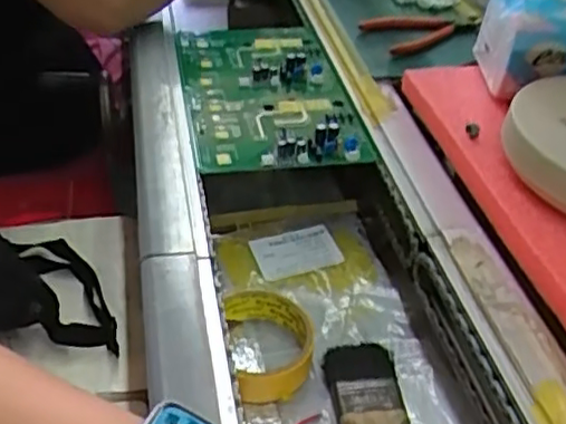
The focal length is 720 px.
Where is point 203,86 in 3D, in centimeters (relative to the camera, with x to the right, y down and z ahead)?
(-8.2, -13.0, 73.6)

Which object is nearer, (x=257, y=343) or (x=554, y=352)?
(x=554, y=352)

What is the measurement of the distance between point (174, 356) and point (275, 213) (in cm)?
26.8

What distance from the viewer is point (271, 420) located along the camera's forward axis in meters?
0.518

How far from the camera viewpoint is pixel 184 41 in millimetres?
809

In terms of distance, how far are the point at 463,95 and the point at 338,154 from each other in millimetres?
121

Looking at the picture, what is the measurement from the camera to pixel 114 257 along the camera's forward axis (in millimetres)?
866

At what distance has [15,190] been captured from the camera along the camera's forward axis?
1016 mm

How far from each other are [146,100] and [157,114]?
0.136 ft

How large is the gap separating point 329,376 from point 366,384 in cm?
3.1

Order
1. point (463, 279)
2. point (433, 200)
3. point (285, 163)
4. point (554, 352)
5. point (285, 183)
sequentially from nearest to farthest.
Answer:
1. point (554, 352)
2. point (463, 279)
3. point (433, 200)
4. point (285, 163)
5. point (285, 183)

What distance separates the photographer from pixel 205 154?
619 millimetres

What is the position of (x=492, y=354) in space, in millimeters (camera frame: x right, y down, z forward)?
(132, 90, 459)

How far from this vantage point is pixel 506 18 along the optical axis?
62.1 centimetres

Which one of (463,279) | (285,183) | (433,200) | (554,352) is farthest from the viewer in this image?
(285,183)

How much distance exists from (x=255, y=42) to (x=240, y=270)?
0.966ft

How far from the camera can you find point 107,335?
69.3 cm

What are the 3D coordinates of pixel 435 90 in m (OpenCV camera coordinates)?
(0.136, -0.108, 0.646)

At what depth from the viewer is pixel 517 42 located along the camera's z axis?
0.593 meters

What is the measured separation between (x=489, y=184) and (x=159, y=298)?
25.2cm

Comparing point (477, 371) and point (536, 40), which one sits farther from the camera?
point (536, 40)

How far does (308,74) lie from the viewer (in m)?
0.742

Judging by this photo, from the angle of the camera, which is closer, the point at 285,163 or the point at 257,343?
the point at 257,343
